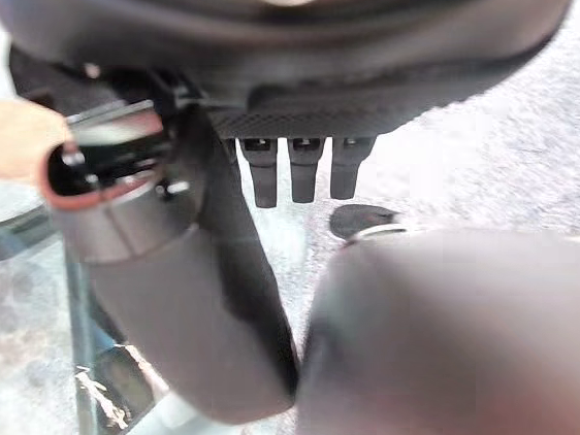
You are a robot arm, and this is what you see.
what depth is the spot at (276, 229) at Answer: 56 cm
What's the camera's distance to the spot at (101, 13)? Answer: 4 cm
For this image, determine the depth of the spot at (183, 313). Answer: 7 cm
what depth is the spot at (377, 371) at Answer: 7 cm
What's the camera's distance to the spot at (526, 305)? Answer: 7 cm
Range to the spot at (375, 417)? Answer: 7 cm
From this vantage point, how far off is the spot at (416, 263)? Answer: 8 cm
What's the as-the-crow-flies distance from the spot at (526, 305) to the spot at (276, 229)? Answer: 49 cm
